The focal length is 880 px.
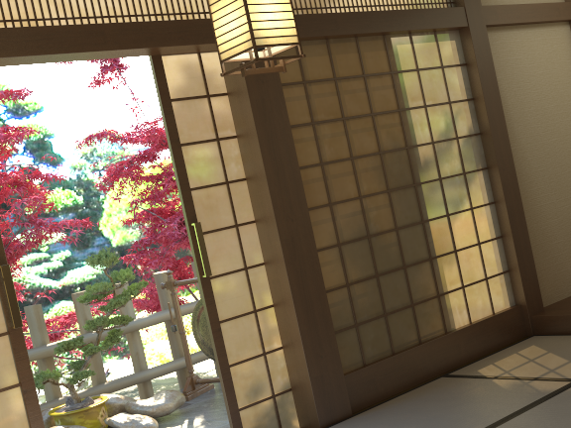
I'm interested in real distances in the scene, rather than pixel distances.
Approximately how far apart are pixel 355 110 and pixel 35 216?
123 inches

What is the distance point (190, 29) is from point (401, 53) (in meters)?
1.71

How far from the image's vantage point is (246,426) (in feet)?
16.0

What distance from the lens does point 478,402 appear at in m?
4.79

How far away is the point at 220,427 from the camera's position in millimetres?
5919

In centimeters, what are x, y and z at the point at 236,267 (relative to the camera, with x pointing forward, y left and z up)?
(496, 28, -30)

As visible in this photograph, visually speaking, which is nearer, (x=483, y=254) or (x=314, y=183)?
(x=314, y=183)

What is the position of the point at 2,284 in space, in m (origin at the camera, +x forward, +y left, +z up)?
(4.11, 1.33, -0.33)

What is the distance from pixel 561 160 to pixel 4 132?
14.9ft

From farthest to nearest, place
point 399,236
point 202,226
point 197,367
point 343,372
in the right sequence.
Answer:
point 197,367 → point 399,236 → point 343,372 → point 202,226

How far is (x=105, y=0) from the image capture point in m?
4.52

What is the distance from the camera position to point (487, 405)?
4695mm

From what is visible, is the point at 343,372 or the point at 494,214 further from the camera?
the point at 494,214

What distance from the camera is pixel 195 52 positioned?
16.2 ft

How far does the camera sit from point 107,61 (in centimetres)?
887

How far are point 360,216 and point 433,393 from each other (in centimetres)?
116

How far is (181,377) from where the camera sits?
764 centimetres

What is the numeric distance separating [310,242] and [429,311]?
45.2 inches

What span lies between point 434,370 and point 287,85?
2.04 m

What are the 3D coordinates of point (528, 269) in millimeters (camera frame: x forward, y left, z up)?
(6275, -1737, -400)

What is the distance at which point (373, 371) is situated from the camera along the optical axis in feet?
17.4

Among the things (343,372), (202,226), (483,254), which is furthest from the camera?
(483,254)

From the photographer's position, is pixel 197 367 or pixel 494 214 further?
pixel 197 367
